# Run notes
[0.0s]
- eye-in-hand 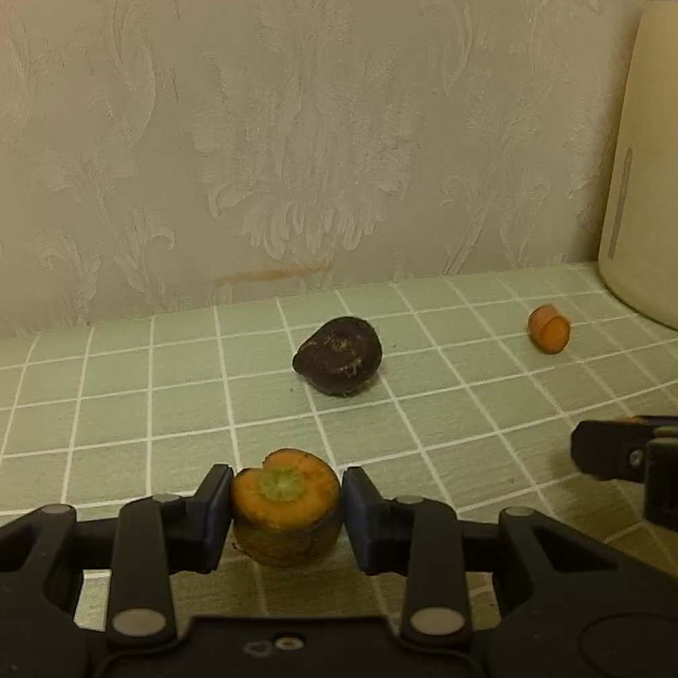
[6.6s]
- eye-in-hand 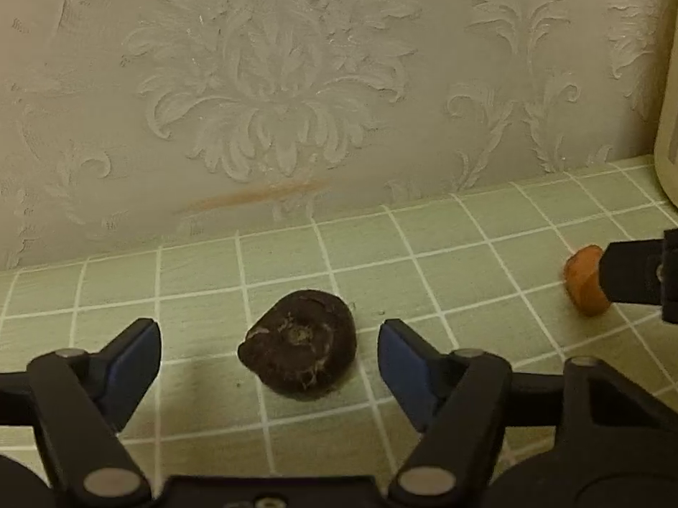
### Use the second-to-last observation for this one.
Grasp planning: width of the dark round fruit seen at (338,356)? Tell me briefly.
About 1.6 inches across.

